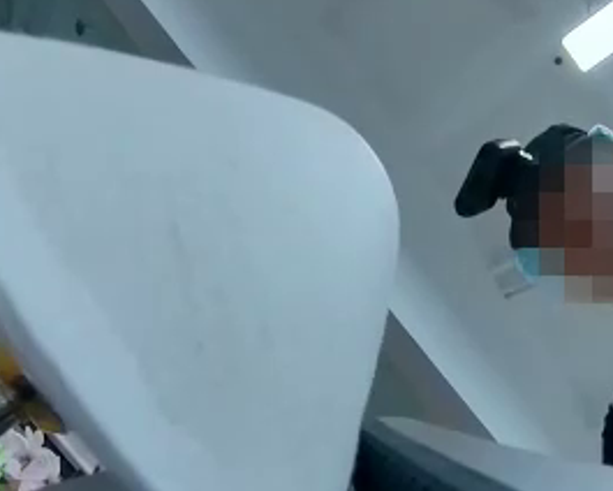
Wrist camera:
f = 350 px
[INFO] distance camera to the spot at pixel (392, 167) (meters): 2.32
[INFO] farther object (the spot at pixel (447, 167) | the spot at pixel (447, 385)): spot at pixel (447, 167)
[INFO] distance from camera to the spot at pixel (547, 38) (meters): 1.67
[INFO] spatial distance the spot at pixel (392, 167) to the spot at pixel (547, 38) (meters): 1.34
